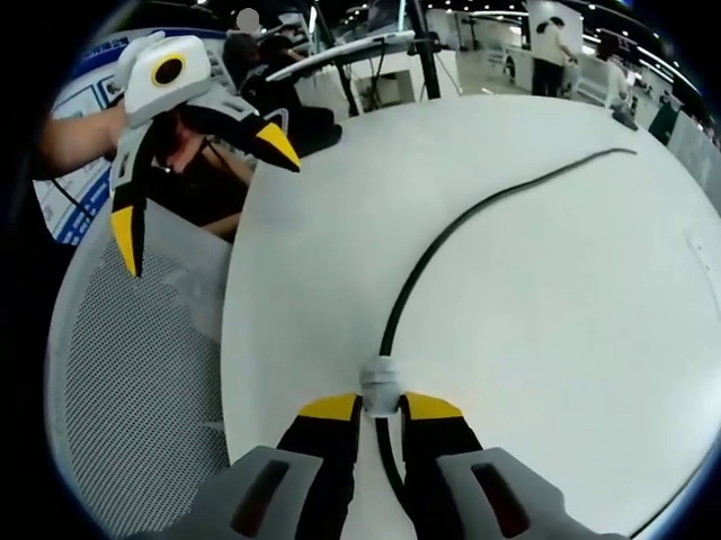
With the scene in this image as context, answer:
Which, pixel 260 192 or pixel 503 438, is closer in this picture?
pixel 503 438

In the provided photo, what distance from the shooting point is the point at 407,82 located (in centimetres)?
136.0

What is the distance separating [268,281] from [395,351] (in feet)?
0.403

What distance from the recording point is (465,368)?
0.121 metres

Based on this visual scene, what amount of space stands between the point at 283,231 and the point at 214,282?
0.098 m

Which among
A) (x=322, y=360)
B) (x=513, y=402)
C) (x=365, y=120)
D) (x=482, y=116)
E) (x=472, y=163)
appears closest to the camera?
(x=513, y=402)

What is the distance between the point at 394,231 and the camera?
187 millimetres

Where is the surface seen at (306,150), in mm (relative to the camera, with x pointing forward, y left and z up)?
(297, 92, 187)

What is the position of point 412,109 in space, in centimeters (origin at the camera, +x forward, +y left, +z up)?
(33.0, -7.1, 29.4)

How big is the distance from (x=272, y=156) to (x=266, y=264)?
96mm

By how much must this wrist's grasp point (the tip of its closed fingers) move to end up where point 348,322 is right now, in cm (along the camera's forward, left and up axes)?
(2.8, 1.9, 3.4)

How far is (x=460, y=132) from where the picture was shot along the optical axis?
25.8 centimetres

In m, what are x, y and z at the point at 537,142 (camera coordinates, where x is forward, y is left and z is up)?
(0.221, -0.223, 0.185)

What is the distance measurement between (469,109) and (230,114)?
1.175 feet

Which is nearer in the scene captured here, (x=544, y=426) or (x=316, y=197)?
(x=544, y=426)

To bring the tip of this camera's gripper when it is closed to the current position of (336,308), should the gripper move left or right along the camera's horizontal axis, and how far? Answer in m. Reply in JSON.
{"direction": "left", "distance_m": 0.028}

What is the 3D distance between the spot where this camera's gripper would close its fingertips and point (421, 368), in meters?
0.027

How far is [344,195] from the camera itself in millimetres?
229

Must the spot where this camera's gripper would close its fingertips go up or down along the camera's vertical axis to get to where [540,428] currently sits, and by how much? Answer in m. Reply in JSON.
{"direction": "down", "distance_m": 0.021}

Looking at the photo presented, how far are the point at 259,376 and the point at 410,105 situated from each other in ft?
1.515

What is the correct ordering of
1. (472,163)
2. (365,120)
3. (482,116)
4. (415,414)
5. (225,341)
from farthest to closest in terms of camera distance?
(365,120) > (482,116) > (472,163) > (225,341) > (415,414)

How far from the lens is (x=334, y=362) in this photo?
5.57 inches

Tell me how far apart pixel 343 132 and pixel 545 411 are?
415 millimetres

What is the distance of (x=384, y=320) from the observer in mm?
149

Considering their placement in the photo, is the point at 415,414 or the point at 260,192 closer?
the point at 415,414

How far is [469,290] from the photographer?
0.477ft

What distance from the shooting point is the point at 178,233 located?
7.77 inches
